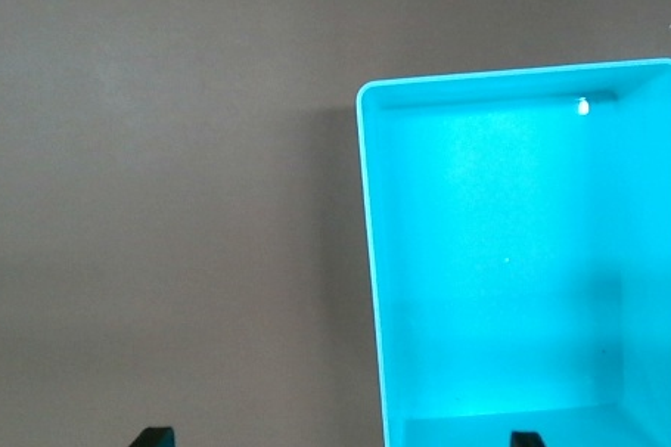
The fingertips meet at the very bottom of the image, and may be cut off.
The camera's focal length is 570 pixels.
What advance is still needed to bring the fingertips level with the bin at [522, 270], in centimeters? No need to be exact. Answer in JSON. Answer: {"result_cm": 36}
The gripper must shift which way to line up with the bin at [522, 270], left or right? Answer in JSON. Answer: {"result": "right"}
